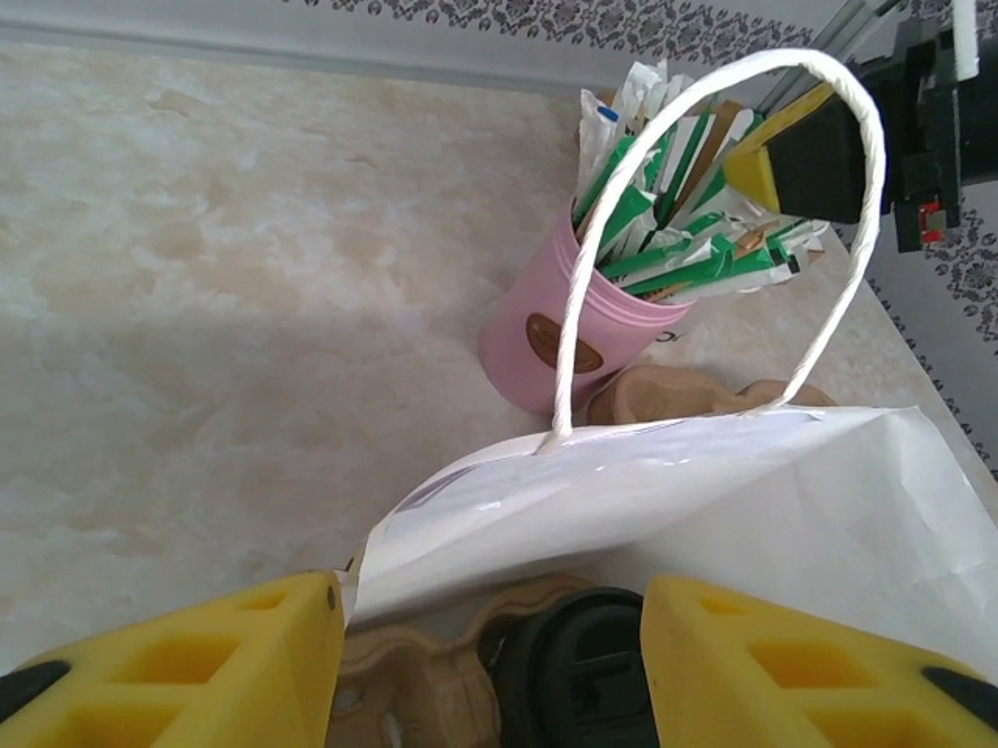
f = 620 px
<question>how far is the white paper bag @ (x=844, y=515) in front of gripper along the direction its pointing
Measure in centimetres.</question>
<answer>11.8 cm</answer>
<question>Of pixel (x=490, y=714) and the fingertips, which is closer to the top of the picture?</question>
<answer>the fingertips</answer>
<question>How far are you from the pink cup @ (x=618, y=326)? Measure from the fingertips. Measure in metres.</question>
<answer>0.299 m</answer>
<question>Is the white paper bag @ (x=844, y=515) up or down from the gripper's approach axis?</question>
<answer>down</answer>
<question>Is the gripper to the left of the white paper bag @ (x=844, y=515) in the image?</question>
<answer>yes</answer>
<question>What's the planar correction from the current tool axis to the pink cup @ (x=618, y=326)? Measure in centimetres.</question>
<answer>right by 7.6 cm, down by 6.3 cm</answer>
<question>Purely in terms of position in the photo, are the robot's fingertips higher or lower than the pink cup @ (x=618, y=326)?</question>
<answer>lower</answer>
